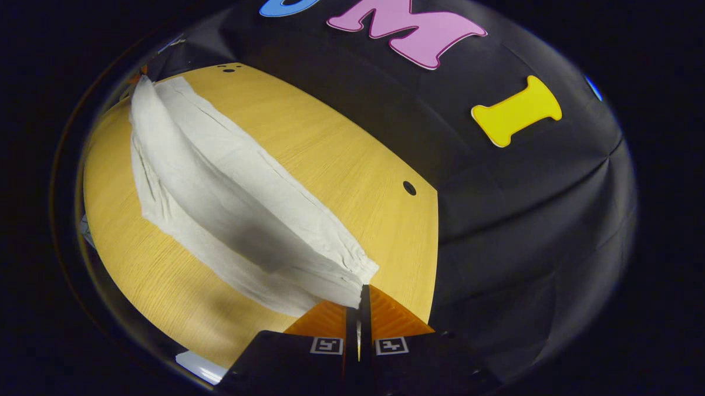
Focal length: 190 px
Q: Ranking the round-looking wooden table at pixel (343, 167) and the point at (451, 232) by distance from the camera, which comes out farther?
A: point at (451, 232)
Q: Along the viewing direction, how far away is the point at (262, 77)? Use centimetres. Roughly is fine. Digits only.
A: 55
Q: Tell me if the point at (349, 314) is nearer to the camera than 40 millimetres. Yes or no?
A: No.
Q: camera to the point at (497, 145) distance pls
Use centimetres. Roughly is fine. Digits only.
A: 43
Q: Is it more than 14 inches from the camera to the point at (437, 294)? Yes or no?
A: Yes.
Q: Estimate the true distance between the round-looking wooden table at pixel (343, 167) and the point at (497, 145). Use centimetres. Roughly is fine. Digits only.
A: 48
